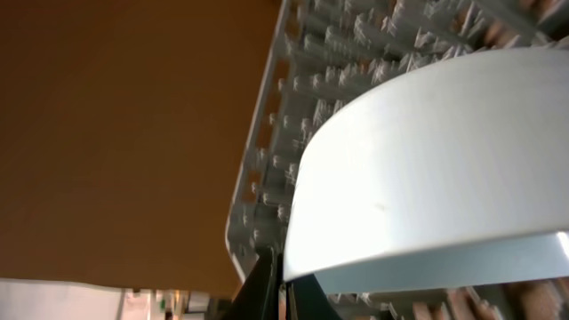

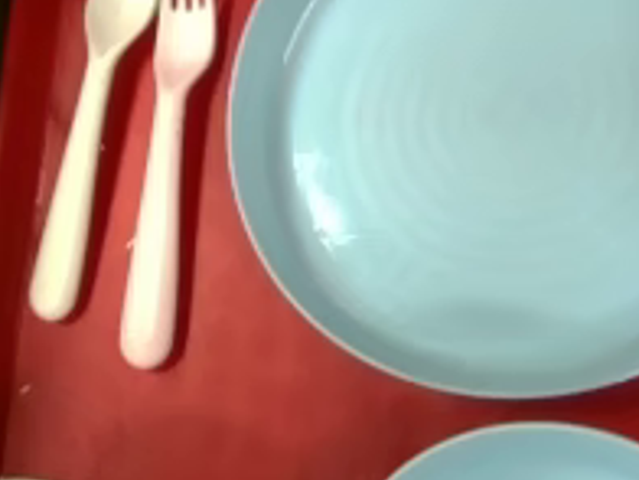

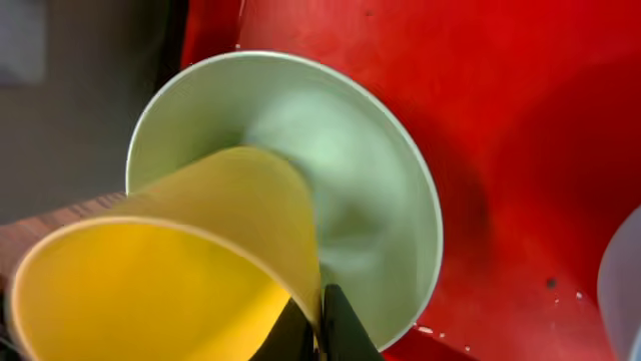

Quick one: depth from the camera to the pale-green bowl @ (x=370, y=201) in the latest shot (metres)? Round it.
0.14
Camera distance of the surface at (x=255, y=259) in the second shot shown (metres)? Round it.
0.38
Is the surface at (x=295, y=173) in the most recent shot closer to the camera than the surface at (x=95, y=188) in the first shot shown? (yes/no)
yes
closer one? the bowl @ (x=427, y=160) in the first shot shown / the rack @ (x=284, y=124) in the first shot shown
bowl
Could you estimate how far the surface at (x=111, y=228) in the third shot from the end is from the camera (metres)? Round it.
0.56
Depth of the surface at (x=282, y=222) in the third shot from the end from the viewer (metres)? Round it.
0.48
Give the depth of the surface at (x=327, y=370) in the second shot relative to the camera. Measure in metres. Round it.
0.36
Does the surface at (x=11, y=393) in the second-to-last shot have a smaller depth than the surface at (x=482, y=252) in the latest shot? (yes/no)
no
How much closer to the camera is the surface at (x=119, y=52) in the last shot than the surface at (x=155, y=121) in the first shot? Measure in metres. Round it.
0.41
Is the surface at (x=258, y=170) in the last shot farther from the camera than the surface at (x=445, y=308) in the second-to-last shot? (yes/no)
no
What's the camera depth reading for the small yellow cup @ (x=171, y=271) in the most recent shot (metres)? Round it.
0.12
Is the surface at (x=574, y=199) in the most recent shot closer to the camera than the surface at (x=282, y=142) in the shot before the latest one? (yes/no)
yes
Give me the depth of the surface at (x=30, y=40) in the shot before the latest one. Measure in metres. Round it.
0.42
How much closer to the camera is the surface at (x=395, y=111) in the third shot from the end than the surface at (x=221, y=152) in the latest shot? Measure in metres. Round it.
0.06
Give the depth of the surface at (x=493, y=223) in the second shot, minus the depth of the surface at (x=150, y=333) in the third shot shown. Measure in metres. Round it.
0.24
